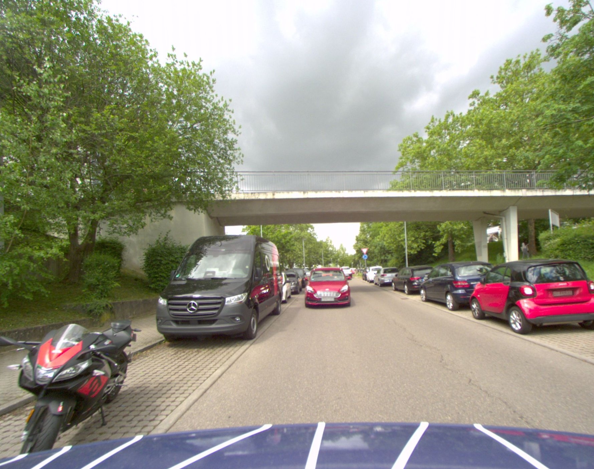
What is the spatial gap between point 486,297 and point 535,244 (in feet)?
85.9

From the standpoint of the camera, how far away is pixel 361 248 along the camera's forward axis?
1525 inches

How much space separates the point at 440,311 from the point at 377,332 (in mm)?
4008

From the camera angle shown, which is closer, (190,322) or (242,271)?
(190,322)

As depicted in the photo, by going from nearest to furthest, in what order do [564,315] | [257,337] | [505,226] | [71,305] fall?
[564,315]
[257,337]
[71,305]
[505,226]

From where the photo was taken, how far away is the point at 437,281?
10.7m

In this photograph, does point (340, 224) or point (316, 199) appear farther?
point (340, 224)

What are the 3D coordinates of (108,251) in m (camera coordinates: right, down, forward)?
(-8.00, 0.77, 13.80)

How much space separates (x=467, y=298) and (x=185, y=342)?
26.6ft

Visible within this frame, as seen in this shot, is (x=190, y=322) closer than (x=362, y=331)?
Yes

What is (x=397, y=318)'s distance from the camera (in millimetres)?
9307

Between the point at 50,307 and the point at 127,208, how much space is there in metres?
3.55

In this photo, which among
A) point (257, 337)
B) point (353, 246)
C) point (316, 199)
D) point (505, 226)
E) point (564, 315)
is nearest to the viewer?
point (564, 315)

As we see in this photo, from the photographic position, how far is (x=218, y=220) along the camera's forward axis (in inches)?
799

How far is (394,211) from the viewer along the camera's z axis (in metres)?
18.3

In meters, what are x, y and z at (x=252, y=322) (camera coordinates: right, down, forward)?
(-0.98, 2.00, 6.83)

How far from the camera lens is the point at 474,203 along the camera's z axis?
18017 millimetres

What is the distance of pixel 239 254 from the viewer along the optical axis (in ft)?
24.5

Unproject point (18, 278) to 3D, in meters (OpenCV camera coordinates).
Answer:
(-6.74, 1.10, 7.95)

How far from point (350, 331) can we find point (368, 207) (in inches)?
453

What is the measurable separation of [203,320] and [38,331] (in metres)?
4.43

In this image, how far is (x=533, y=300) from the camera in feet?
18.6

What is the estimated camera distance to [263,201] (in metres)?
17.3
